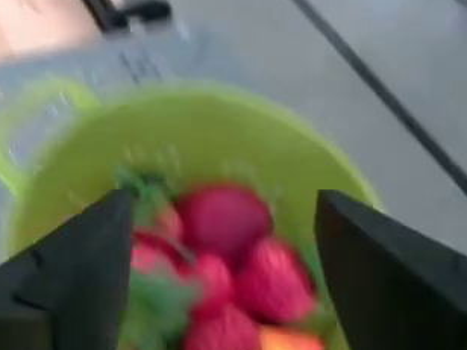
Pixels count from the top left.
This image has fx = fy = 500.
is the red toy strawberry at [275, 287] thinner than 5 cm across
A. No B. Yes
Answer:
B.
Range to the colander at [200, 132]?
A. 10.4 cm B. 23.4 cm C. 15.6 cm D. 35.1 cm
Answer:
B.
